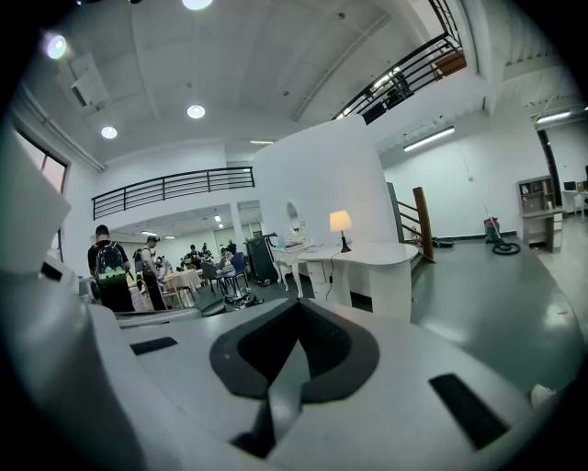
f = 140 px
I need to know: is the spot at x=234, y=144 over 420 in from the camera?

no

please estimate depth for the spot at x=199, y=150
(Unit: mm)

4045

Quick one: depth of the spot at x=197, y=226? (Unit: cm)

519.6

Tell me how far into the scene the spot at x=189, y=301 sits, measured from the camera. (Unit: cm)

258.4

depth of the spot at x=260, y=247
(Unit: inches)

117.5

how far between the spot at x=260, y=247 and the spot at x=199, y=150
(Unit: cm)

444.9

